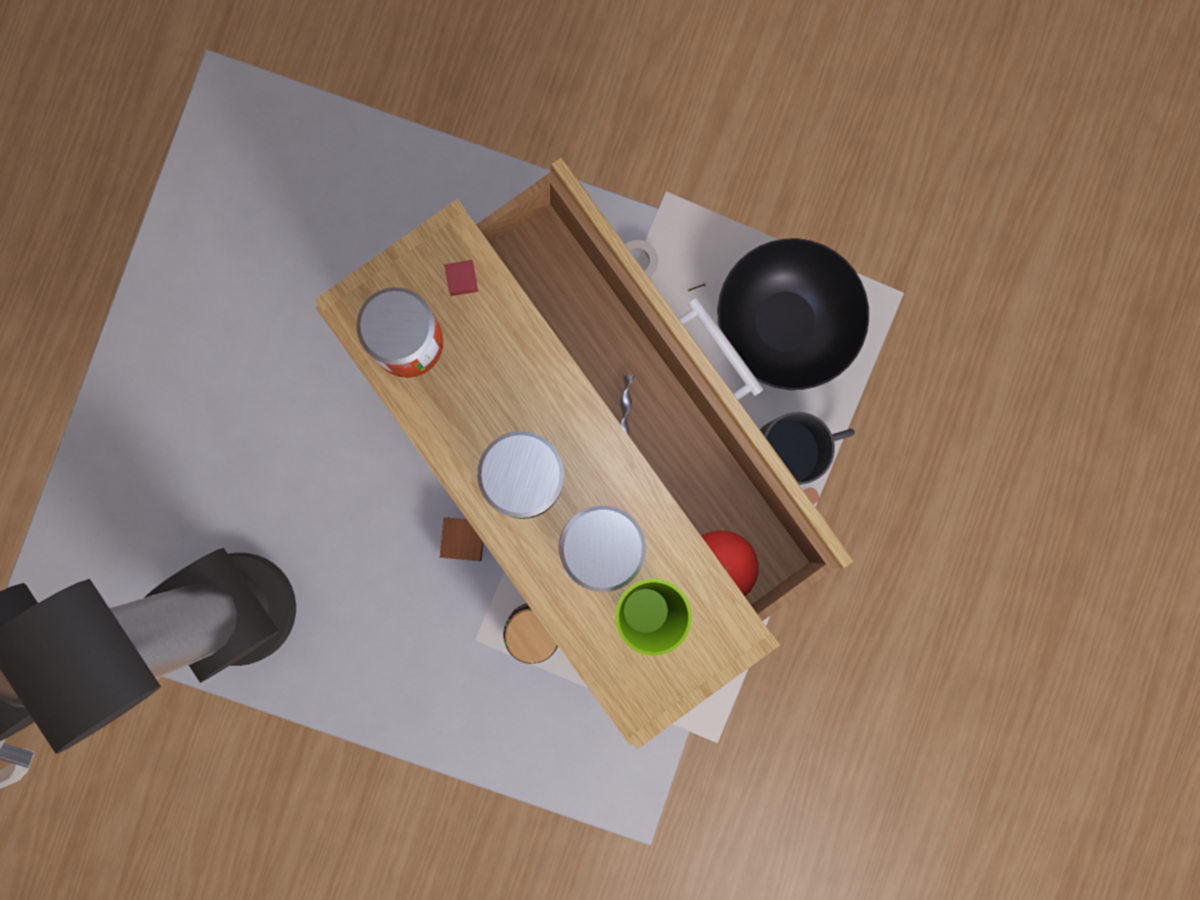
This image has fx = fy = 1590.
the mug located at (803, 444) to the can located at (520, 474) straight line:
2.5 ft
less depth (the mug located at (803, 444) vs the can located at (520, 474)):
The can
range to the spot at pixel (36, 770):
9.5 ft
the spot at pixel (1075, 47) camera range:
9.9 ft
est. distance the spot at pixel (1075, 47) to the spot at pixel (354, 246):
5.4 ft
